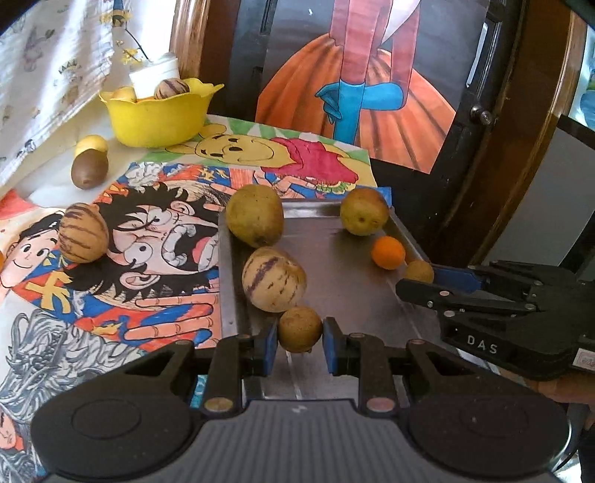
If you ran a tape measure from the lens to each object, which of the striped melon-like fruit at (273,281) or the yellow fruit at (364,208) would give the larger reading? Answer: the yellow fruit
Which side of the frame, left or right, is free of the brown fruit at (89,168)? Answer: right
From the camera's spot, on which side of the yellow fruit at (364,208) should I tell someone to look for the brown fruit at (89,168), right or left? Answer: left
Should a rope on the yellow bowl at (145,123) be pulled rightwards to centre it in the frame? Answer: yes
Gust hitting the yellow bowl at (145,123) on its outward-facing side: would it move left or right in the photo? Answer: right
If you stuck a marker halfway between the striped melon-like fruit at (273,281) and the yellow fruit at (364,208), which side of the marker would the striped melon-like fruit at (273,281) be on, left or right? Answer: left
